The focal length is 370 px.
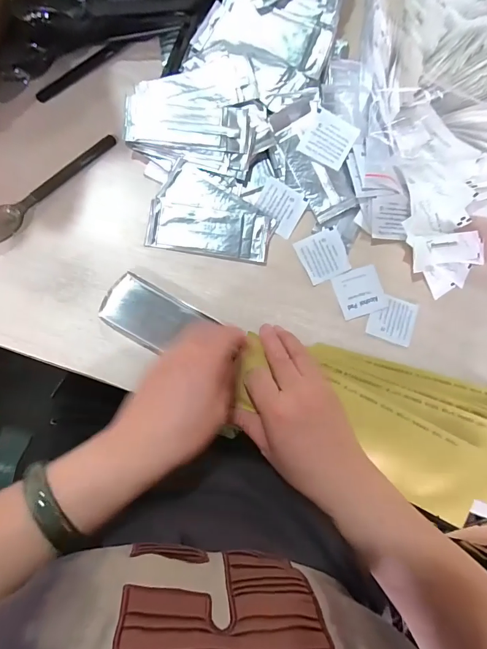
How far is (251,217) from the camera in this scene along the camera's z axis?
37.7cm

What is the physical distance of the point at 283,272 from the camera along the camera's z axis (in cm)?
38.4

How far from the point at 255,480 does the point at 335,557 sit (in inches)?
3.77

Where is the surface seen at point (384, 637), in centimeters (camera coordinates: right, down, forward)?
(7.3, 16.1, 18.8)

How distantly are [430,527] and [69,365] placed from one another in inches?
13.12

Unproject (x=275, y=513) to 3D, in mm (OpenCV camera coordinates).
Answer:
(26, 156, 302)

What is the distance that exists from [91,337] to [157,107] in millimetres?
240

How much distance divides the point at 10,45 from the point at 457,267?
1.652 feet

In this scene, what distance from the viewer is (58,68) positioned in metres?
0.375

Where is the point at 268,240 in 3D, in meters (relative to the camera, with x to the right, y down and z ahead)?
(0.027, -0.088, 0.383)

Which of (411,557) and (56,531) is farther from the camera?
(411,557)

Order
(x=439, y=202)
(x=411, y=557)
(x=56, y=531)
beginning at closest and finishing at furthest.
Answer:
1. (x=56, y=531)
2. (x=411, y=557)
3. (x=439, y=202)

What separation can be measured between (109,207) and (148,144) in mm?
73

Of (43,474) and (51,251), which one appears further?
(51,251)

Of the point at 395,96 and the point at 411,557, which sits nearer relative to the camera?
the point at 411,557

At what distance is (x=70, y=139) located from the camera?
0.370 m

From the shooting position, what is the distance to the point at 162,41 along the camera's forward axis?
1.284ft

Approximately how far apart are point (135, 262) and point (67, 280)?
6.7cm

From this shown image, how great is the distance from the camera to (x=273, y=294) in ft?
1.250

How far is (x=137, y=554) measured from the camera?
0.204 meters

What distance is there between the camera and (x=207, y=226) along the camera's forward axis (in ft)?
1.223

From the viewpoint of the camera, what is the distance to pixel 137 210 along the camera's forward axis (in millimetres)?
369

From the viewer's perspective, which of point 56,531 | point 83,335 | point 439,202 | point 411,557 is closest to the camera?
point 56,531
